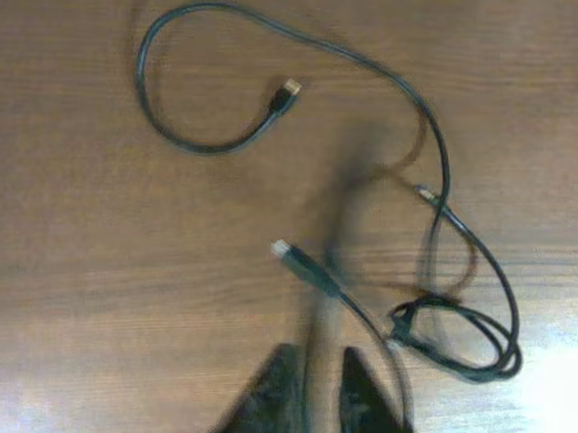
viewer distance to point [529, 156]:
373 millimetres
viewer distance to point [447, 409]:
375 millimetres
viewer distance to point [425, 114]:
370 millimetres
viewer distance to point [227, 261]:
369 millimetres
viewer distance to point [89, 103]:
365 millimetres
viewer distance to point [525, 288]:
374 millimetres
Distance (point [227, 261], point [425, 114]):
208 millimetres
